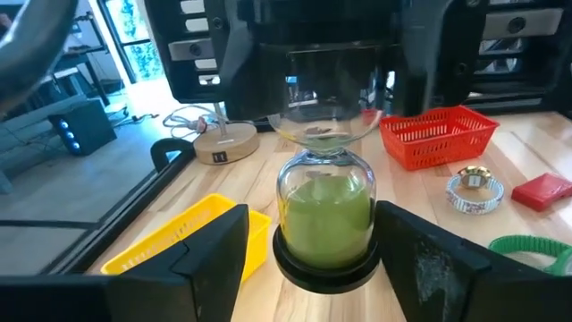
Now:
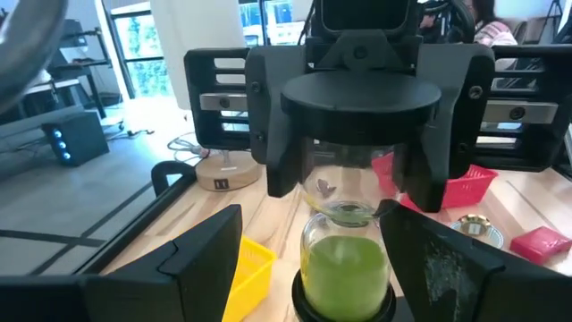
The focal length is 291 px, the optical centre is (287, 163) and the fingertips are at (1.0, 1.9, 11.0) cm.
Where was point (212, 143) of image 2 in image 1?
[187, 97]
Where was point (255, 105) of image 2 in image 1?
[219, 43]
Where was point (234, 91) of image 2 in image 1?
[205, 37]
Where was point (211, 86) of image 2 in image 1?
[180, 34]
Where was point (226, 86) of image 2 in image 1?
[196, 33]
